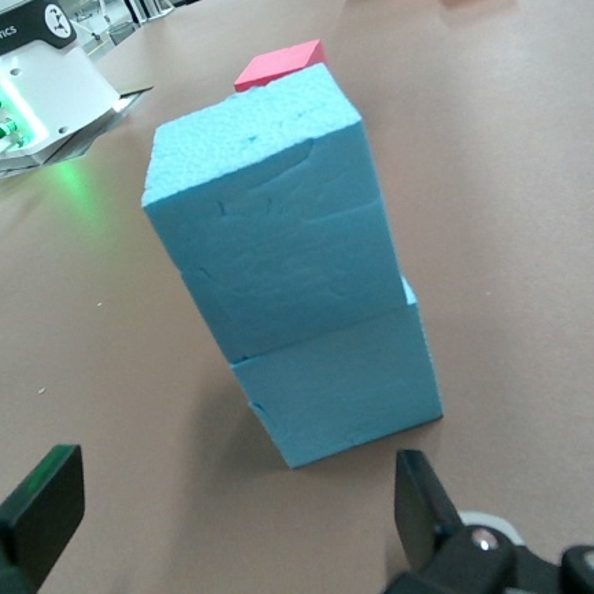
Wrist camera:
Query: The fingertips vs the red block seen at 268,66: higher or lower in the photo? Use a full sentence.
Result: The fingertips are lower in the photo.
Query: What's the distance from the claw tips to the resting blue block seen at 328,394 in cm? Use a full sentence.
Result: The straight-line distance between the gripper tips and the resting blue block seen at 328,394 is 3.7cm.
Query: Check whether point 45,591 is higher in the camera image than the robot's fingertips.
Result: No.
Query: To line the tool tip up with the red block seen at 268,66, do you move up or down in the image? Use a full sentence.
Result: In the camera picture, the vertical way to aim at the red block seen at 268,66 is up.
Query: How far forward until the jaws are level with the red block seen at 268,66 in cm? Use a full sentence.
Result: Measured along the approach axis, the fingertips are short of the red block seen at 268,66 by 27.6cm.
